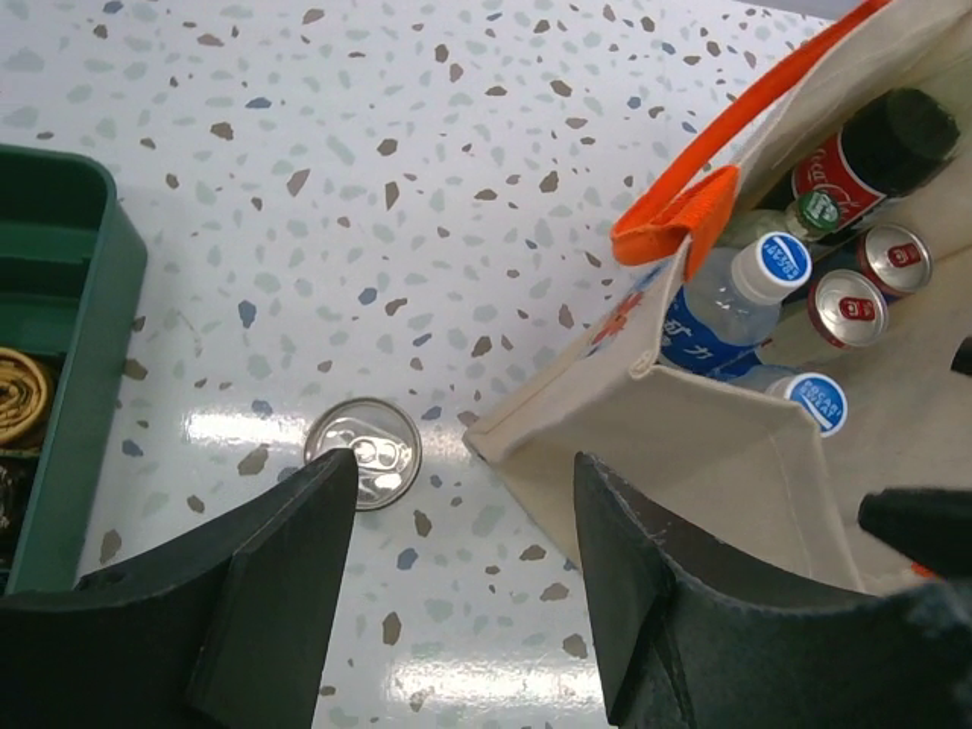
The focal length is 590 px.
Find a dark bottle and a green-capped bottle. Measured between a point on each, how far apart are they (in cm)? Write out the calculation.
Dark bottle: pixel (899, 140), depth: about 32.8 cm
Green-capped bottle: pixel (811, 216), depth: about 33.8 cm
Offset in the image plane: about 6.0 cm
Depth offset = 33.8 - 32.8 = 1.0 cm
Total distance = sqrt(offset in the image plane^2 + depth offset^2) = sqrt(6.0^2 + 1.0^2) = 6.1 cm
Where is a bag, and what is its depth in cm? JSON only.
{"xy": [734, 459], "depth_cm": 24.4}
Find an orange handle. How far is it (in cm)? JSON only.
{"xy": [670, 213], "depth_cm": 23.5}
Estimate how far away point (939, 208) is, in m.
0.38
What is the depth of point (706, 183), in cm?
22.7
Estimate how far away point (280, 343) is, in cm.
43.4
